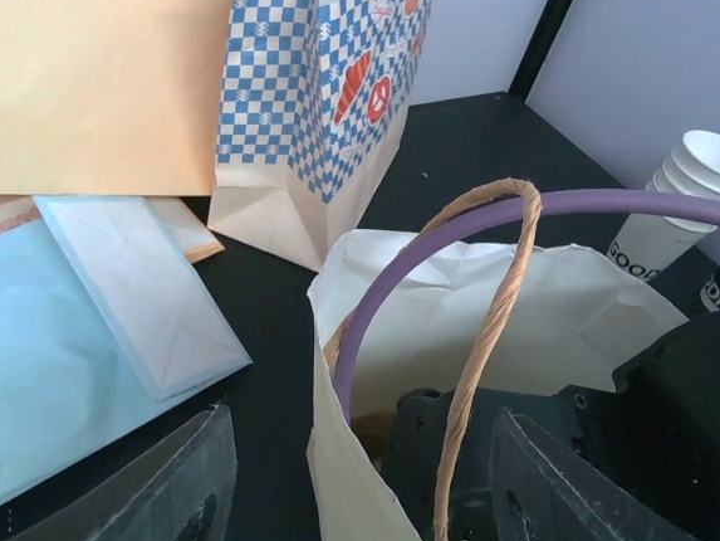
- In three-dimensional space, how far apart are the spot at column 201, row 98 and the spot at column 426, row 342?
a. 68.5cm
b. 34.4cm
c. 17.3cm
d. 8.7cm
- b
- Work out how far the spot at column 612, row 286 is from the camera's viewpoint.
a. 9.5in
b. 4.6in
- a
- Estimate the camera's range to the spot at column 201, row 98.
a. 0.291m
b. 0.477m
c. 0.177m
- b
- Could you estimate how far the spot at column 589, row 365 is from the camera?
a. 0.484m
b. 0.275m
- b
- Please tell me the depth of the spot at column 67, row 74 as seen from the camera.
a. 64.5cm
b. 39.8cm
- b
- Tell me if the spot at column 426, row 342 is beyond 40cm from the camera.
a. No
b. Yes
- a
